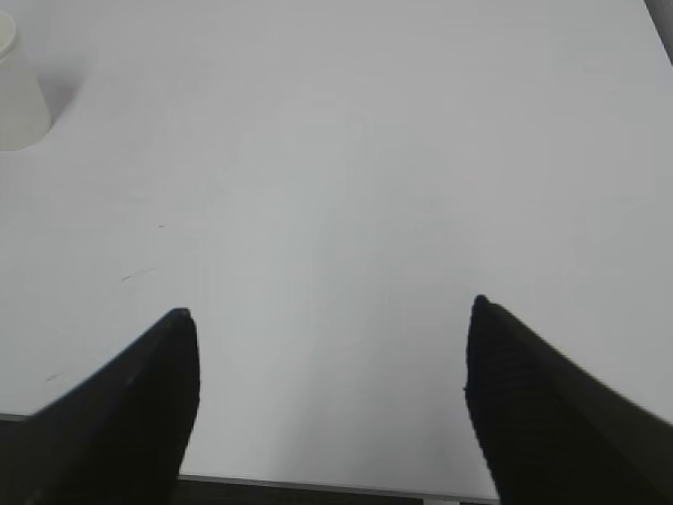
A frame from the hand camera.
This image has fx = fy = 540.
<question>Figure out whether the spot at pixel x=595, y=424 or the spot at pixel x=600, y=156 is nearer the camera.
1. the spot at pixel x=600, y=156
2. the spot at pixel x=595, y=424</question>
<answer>2. the spot at pixel x=595, y=424</answer>
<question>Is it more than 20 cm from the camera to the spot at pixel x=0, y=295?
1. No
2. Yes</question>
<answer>2. Yes</answer>
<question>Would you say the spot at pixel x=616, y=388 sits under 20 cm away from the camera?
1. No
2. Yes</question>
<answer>1. No</answer>
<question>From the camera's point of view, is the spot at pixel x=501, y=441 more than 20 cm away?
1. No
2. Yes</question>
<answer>1. No</answer>
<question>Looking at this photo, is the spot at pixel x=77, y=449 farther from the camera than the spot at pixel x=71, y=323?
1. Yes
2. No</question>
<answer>2. No</answer>
